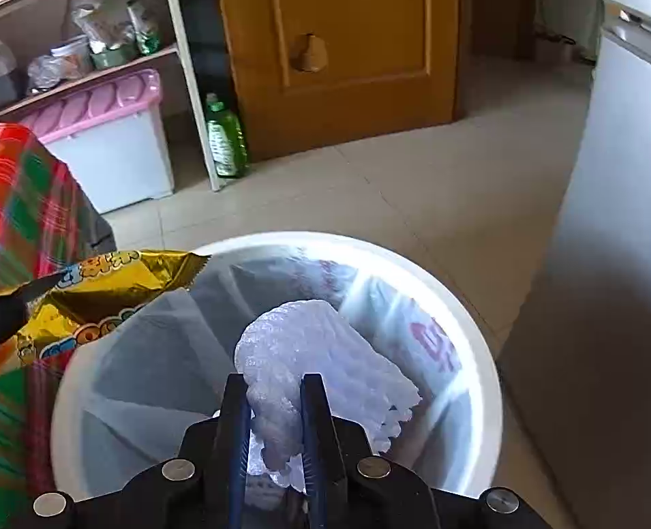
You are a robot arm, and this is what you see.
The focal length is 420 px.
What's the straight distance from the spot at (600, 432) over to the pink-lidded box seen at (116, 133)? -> Roughly 120.1 cm
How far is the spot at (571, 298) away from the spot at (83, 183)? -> Roughly 117.5 cm
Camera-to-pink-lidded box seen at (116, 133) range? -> Roughly 97.2 cm
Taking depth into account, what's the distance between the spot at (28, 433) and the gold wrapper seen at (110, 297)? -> Roughly 14.6 cm
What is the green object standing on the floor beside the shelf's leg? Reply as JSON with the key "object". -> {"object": "bottle"}
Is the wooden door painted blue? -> No, it's brown.
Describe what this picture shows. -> A black gripper holds a piece of crumpled white bubbly packing material over a lined white bin, with a shiny gold wrapper at the left and a tiled floor, shelves and a wooden door behind.
